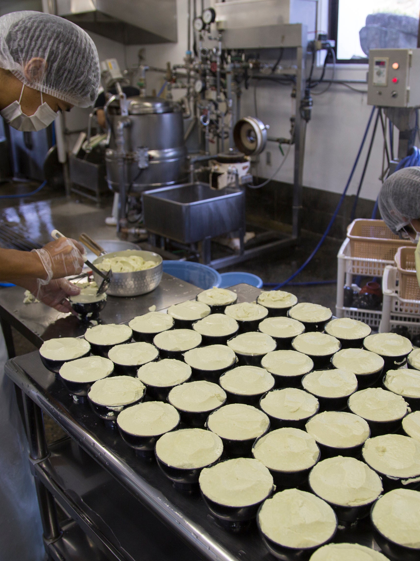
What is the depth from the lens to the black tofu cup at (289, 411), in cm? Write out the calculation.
Opposite edges: (259, 406), (319, 406)
Physical size across the view ~ 12.3 cm
Apparent size = 319 - 259 = 60 px
Focal length ~ 510 px
Distance from the camera = focal length * physical size / apparent size = 510 * 12.3 / 60 = 104.5 cm
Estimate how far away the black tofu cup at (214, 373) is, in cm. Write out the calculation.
Opposite edges: (191, 376), (234, 366)
Physical size across the view ~ 10.7 cm
Apparent size = sqrt((234 - 191)**2 + (376 - 366)**2) = 44 px
Distance from the camera = focal length * physical size / apparent size = 510 * 10.7 / 44 = 124.0 cm
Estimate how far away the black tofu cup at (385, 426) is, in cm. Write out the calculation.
Opposite edges: (365, 419), (401, 419)
Physical size across the view ~ 7.6 cm
Apparent size = 401 - 365 = 36 px
Distance from the camera = focal length * physical size / apparent size = 510 * 7.6 / 36 = 107.7 cm
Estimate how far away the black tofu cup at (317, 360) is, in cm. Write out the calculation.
Opposite edges: (304, 353), (332, 354)
Physical size across the view ~ 7.2 cm
Apparent size = sqrt((332 - 304)**2 + (354 - 353)**2) = 28 px
Distance from the camera = focal length * physical size / apparent size = 510 * 7.2 / 28 = 131.1 cm
